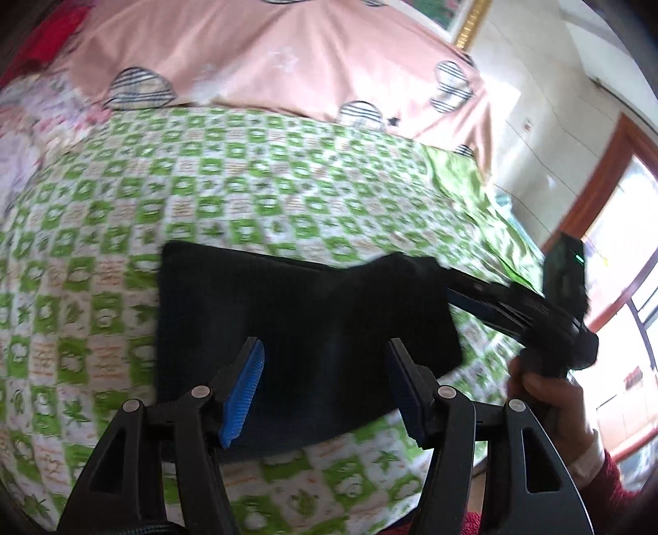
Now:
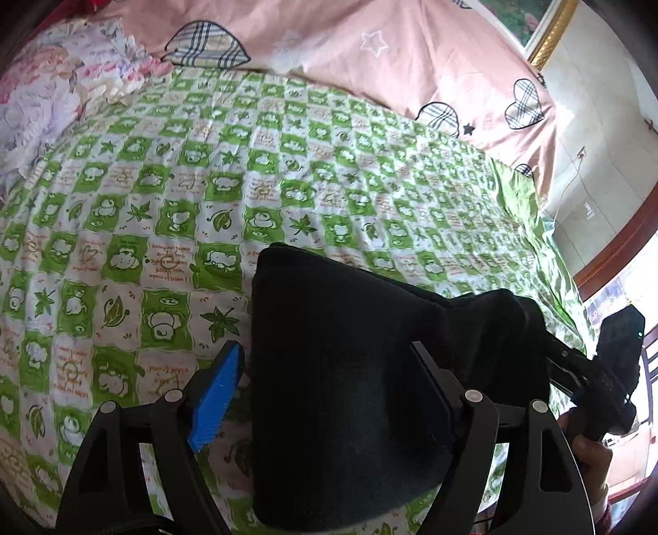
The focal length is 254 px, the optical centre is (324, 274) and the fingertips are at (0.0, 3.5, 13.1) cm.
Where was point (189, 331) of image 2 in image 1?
[122, 320]
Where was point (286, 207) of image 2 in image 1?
[200, 219]
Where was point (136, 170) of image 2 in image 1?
[86, 207]
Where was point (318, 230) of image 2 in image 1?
[225, 233]
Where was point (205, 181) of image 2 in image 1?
[137, 209]
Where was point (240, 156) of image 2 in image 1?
[164, 184]
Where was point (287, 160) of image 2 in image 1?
[204, 181]
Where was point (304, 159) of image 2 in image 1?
[219, 178]
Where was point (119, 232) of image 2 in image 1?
[75, 256]
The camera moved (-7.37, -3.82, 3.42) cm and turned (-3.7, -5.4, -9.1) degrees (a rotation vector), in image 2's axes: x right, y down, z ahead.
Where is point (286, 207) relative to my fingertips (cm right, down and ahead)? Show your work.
Same point in image 1: (200, 219)
Lens distortion: too large to triangulate
Estimated depth: about 25.8 cm
Right of the camera: about -3.9 cm
Down from the camera: about -7.0 cm
Offset = (right, down, depth) - fingertips = (-3.9, -7.0, 25.8) - (0.0, 3.5, 13.1) = (-3.9, -10.5, 12.7) cm
Between the fingers? no
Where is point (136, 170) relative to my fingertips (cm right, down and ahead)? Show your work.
Same point in image 1: (86, 207)
Lens distortion: too large to triangulate
Estimated depth: about 19.8 cm
Right of the camera: about -20.0 cm
Down from the camera: about -11.1 cm
Offset = (right, down, depth) - fingertips = (-20.0, -11.1, 19.8) - (0.0, 3.5, 13.1) = (-20.0, -14.6, 6.7) cm
Between the fingers? no
